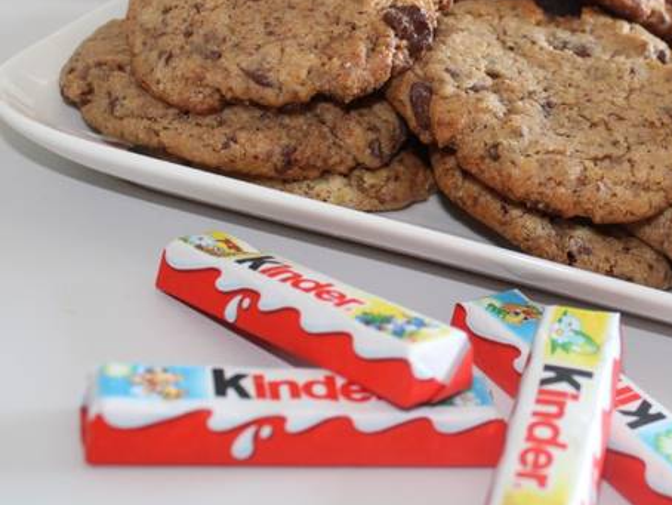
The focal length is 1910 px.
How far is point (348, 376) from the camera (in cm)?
39.3
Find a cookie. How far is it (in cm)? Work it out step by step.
Position in the image: (230, 126)
Endpoints: (61, 85), (392, 156)
Span in pixels = sqrt((392 - 61)^2 + (156 - 85)^2) = 339 px
True span ≈ 8.5 cm
Distance = focal length * true span / span in pixels = 1910 * 8.5 / 339 = 47.9 cm
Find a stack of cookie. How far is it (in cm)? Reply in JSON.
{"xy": [543, 110], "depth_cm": 47.8}
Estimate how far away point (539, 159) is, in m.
0.457
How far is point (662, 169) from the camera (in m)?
0.466
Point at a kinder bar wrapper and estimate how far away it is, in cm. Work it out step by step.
Position in the image: (274, 419)
Endpoints: (82, 410), (502, 431)
Span in pixels = sqrt((502 - 82)^2 + (431 - 410)^2) = 421 px
True span ≈ 8.5 cm
Distance = focal length * true span / span in pixels = 1910 * 8.5 / 421 = 38.6 cm
